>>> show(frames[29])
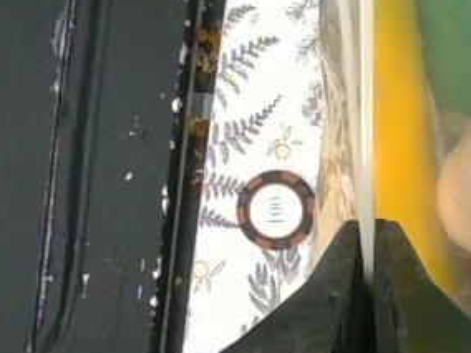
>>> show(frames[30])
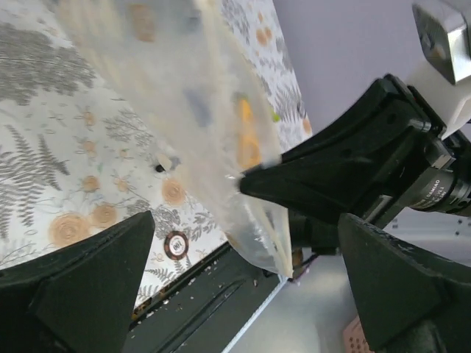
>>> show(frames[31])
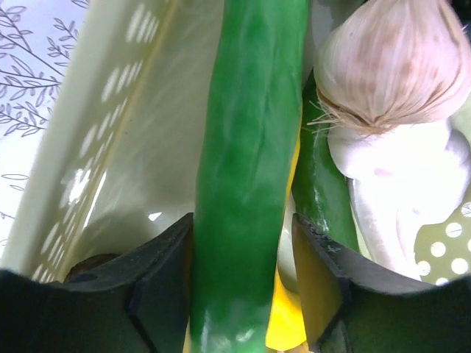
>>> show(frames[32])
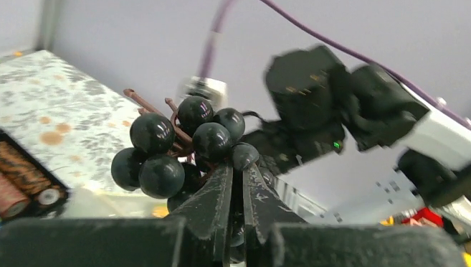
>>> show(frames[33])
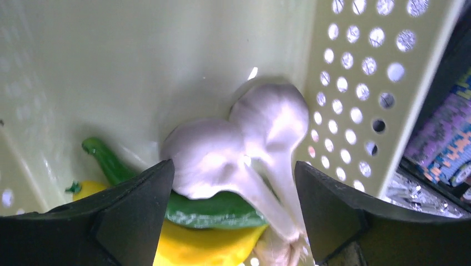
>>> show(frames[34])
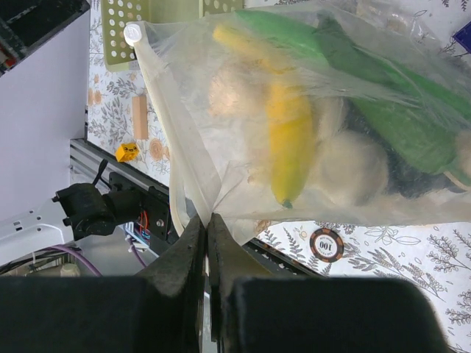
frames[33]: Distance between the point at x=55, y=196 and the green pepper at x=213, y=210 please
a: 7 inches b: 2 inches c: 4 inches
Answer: c
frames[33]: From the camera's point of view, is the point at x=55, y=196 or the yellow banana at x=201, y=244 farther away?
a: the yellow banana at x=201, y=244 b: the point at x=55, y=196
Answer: a
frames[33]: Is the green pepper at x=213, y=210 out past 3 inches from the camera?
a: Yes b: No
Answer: a
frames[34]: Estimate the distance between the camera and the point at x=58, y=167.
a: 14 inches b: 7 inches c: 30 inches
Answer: c
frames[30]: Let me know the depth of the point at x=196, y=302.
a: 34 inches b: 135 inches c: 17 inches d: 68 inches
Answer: c
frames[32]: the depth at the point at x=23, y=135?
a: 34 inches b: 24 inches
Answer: b
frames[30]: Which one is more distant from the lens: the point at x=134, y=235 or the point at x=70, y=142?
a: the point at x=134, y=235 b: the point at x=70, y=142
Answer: b
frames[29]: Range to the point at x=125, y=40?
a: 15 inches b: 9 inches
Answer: a
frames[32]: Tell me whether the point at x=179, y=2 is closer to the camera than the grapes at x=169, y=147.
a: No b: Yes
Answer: a
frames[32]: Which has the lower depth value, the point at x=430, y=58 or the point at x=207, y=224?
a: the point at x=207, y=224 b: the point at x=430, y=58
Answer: a
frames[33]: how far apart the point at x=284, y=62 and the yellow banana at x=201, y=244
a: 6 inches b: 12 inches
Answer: a
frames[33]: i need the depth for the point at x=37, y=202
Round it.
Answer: 6 inches.
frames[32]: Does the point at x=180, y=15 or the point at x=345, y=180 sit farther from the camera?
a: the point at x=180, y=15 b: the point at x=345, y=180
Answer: b
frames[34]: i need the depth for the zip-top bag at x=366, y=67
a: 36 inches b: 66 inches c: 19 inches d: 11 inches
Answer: d
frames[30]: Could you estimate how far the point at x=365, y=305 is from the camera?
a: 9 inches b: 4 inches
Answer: b
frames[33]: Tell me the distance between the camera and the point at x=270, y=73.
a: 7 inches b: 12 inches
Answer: a
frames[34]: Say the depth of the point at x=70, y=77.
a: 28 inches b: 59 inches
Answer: a
